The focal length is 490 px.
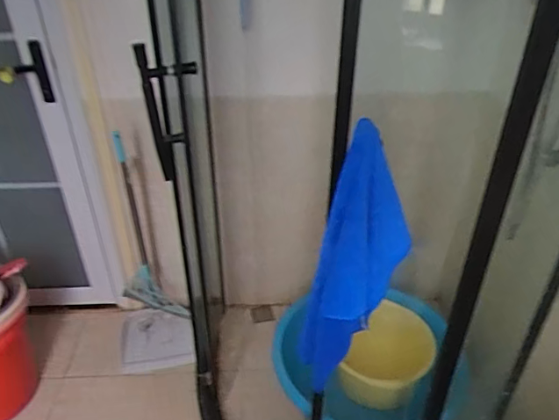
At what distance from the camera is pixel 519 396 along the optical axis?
3.932ft

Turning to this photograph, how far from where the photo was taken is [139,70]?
997 mm

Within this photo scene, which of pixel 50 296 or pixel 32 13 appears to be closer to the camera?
pixel 32 13

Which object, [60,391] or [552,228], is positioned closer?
[552,228]

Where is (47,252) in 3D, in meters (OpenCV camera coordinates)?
(-0.879, 0.161, 1.868)

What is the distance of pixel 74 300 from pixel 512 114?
1.868 m

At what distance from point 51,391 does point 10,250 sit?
555mm

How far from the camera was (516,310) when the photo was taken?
1.265 m

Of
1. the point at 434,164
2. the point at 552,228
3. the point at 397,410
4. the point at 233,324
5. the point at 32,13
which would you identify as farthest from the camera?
the point at 233,324

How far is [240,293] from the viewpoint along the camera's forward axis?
7.010ft

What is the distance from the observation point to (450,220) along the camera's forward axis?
1825 millimetres

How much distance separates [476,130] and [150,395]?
56.79 inches

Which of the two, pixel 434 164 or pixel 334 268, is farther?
pixel 434 164

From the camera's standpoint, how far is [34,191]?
171.4 cm

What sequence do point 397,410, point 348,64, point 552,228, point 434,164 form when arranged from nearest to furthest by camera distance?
point 348,64 → point 552,228 → point 397,410 → point 434,164

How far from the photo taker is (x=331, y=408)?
1.625 metres

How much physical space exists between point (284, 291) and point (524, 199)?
1145mm

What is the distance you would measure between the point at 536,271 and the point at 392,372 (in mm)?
713

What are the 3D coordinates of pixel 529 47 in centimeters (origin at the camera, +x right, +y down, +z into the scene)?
(27.8, -18.0, 54.6)

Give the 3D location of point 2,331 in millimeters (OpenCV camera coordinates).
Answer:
(-793, 348, 1408)

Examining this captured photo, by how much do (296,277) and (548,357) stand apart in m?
1.067

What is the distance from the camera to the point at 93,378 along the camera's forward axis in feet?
5.742

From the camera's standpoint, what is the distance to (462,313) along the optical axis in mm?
793
